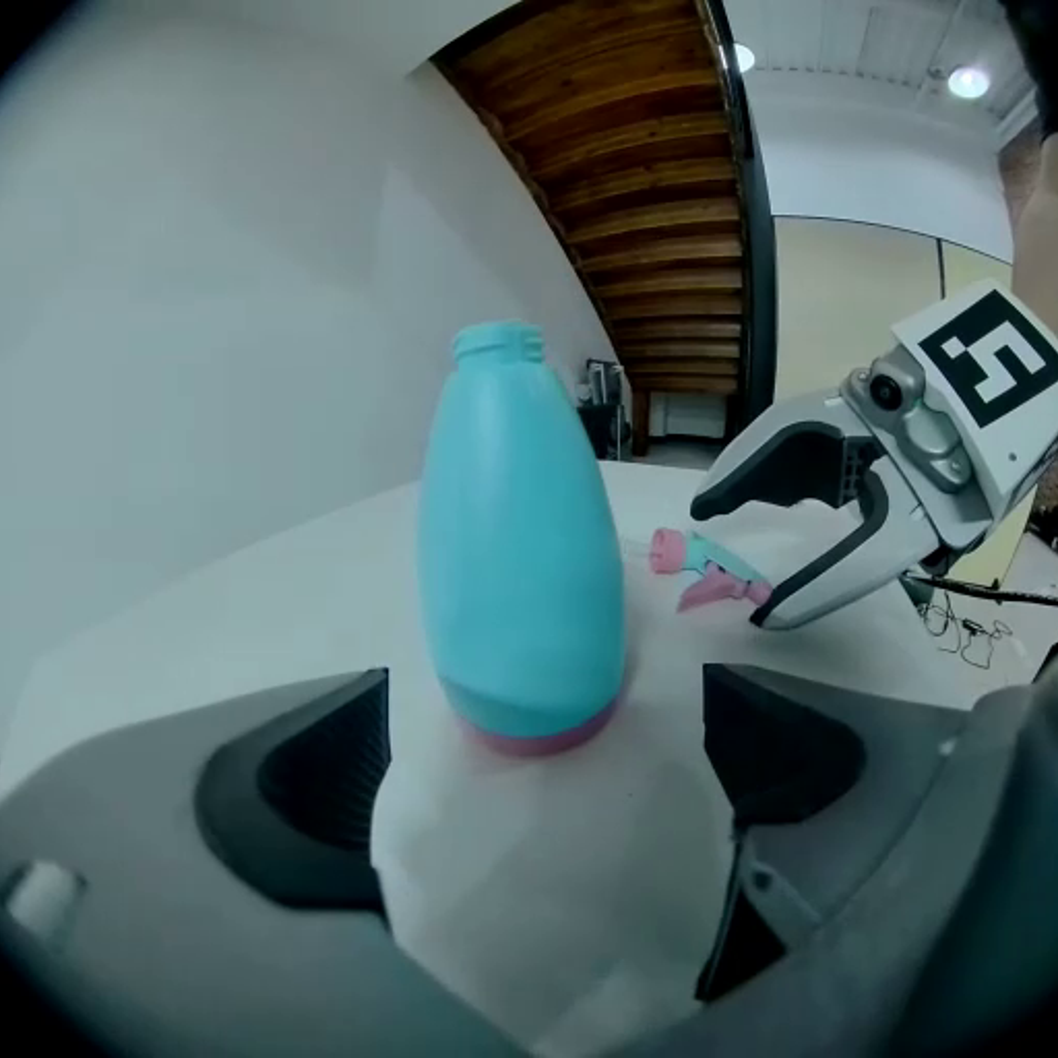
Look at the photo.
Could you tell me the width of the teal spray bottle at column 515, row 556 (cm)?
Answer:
6.4 cm
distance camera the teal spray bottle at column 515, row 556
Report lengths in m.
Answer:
0.087 m
